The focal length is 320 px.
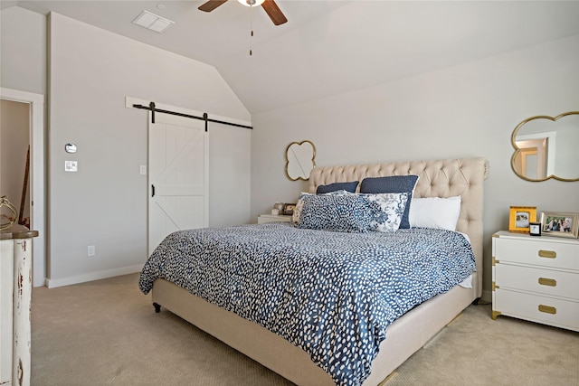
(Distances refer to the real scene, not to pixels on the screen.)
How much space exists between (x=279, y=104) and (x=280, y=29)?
4.88 feet

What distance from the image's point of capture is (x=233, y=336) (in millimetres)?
2008

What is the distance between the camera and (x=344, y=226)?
2711mm

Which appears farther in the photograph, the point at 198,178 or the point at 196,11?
the point at 198,178

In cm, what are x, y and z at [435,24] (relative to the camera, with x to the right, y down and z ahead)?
(135, -156, 300)

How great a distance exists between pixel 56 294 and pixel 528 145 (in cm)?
475

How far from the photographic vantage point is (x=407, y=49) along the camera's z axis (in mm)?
3369

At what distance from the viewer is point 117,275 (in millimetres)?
3979

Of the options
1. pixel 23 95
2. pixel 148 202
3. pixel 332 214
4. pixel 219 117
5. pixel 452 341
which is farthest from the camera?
pixel 219 117

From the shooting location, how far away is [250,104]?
5.32m

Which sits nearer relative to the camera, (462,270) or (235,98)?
(462,270)

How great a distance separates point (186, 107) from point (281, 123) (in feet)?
4.73

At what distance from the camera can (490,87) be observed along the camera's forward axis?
315 centimetres

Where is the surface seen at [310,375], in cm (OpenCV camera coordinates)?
(10, 89, 158)

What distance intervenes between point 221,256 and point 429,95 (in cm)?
286

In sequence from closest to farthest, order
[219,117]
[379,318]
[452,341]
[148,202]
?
1. [379,318]
2. [452,341]
3. [148,202]
4. [219,117]

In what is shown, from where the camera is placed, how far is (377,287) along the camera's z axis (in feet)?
5.04

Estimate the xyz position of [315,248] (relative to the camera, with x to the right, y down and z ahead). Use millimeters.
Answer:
(150, 322, 1893)

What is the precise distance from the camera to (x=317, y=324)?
1472 millimetres

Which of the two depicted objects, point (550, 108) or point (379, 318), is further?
point (550, 108)

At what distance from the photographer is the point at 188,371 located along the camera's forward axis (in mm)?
1899

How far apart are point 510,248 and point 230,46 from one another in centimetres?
376

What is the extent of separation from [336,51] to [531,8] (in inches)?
70.7
